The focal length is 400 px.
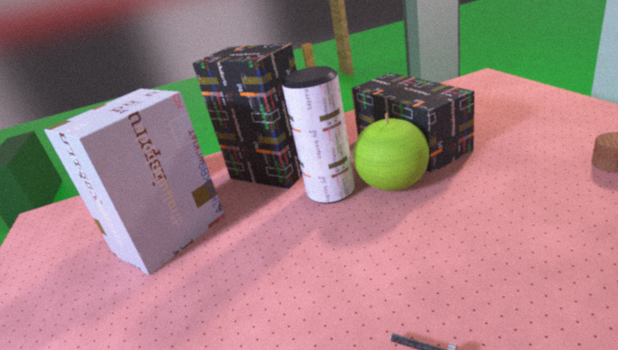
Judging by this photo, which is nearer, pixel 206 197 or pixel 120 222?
pixel 120 222

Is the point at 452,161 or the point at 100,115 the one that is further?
the point at 452,161

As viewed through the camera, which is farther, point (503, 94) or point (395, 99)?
point (503, 94)

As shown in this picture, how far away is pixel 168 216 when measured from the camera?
38.3 centimetres

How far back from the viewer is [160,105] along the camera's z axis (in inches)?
14.04

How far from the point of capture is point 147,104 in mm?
353

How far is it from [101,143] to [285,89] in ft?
0.532

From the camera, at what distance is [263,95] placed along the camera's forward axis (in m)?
0.410

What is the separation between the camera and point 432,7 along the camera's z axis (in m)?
1.704

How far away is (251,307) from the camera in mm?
321

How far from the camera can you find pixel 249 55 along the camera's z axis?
0.420 meters

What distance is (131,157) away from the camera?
0.343m

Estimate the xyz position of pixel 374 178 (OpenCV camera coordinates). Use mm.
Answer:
(65, 3, 396)

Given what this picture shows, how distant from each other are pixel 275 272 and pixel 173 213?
117 millimetres

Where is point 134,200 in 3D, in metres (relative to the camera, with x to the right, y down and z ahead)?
(-0.153, 0.023, 0.352)

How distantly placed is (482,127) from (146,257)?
16.33 inches

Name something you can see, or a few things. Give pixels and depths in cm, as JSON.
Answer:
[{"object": "box", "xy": [252, 111], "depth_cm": 43.1}, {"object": "bolt", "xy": [424, 345], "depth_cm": 25.4}, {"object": "can", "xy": [320, 133], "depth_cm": 38.0}, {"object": "cylinder", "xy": [612, 152], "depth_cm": 37.2}]

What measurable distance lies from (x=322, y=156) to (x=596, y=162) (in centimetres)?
26.5
